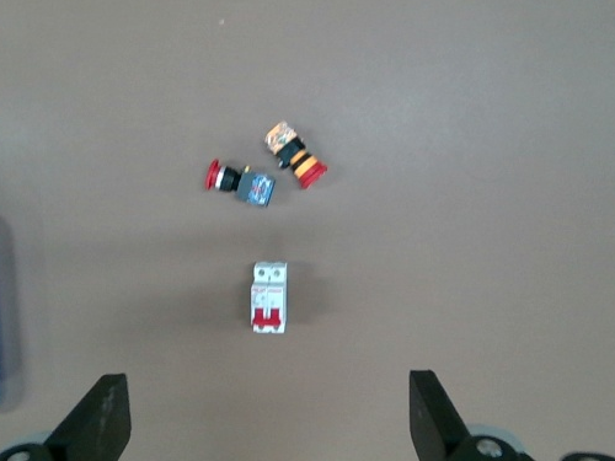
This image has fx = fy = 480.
Estimate the distance between the camera and the white circuit breaker at (269,298). Answer in a sentence.
Answer:
The distance between the lens and the white circuit breaker at (269,298) is 52.6 cm.
Estimate how far the spot at pixel (22,204) lies from the white circuit breaker at (269,298) in the physical scene. Answer in a sentence.
Answer:
A straight line from the white circuit breaker at (269,298) to the spot at pixel (22,204) would be 33.5 cm long.
Estimate how far from the lens the spot at pixel (400,256) is. Answer in a sentence.
Answer:
The photo places the spot at pixel (400,256) at a depth of 58.2 cm.
Where along the depth axis is the spot at pixel (22,204), counting from the camera? Answer in a sentence.
Answer:
The estimated depth of the spot at pixel (22,204) from the camera is 58.1 cm.
Please report the distance between the lens and the spot at pixel (255,215). Answer in a sentence.
Answer:
The distance between the lens and the spot at pixel (255,215) is 57.8 cm.
If you measured straight from the spot at pixel (255,215) to the spot at pixel (400,256) with a ruler, what would you get? Answer in a sentence.
Answer:
The distance of the spot at pixel (255,215) from the spot at pixel (400,256) is about 18.3 cm.
Between the spot at pixel (609,146) and the spot at pixel (138,3), how far is it? Reply in plain English.
Answer:
Straight-line distance, the spot at pixel (138,3) to the spot at pixel (609,146): 58.3 cm.
From where this photo was taken, how far away is the spot at pixel (138,3)? Answer in a sentence.
Answer:
Measured from the camera, the spot at pixel (138,3) is 54.5 cm away.
